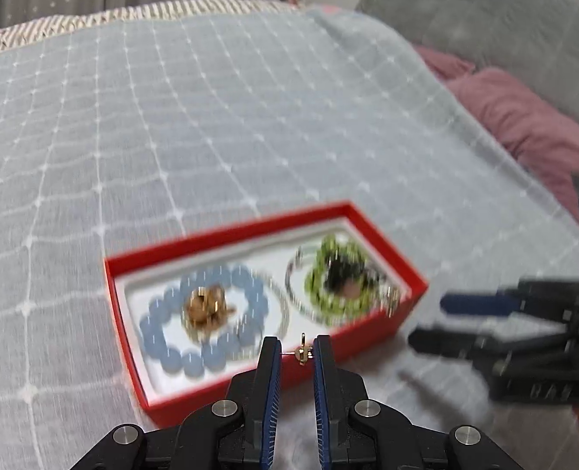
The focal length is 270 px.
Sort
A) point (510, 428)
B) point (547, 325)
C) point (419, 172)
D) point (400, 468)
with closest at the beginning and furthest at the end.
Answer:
point (400, 468)
point (510, 428)
point (547, 325)
point (419, 172)

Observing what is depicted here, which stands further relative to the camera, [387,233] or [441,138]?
[441,138]

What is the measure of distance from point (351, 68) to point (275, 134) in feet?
0.976

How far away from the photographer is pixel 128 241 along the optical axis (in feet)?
0.784

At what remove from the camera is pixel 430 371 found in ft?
0.632

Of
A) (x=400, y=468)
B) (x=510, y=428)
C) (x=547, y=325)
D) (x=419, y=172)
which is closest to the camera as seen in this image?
(x=400, y=468)

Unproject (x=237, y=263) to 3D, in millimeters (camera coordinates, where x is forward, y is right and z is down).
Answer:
(189, -32, 18)

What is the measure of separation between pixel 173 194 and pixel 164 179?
25 millimetres

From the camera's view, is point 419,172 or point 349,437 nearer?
point 349,437

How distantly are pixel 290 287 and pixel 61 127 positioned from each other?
397 mm

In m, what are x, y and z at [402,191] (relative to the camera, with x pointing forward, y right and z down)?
(0.372, 0.142, -0.056)

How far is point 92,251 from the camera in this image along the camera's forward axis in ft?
0.727

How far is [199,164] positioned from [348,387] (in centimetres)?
29.4

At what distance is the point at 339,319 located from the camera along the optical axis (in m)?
0.178

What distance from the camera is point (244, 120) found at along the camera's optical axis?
0.407 m

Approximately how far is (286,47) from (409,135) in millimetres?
305

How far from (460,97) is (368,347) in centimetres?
62.6

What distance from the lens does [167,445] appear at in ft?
0.198

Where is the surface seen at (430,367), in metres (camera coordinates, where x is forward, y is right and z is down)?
(0.196, 0.104, 0.096)

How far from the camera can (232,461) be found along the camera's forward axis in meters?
0.057

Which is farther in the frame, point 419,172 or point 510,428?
point 419,172

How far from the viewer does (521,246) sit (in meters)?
0.342

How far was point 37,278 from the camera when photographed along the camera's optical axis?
7.32 inches
